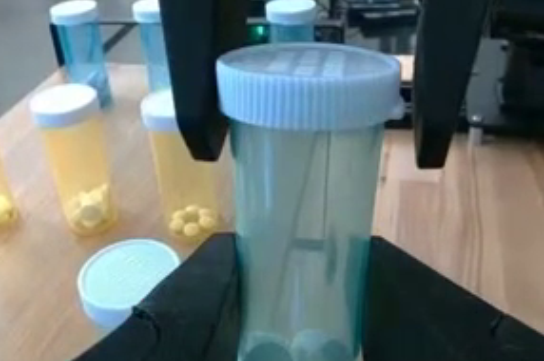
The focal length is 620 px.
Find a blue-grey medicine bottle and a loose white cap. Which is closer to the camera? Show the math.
Blue-grey medicine bottle: pixel (295, 249), depth ≈ 9.2 cm
Loose white cap: pixel (124, 278), depth ≈ 15.5 cm
Comparison: 9.2 < 15.5
Closer: blue-grey medicine bottle
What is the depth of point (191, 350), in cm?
6.5
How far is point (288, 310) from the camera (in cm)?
9.5
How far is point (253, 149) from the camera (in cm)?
8.9
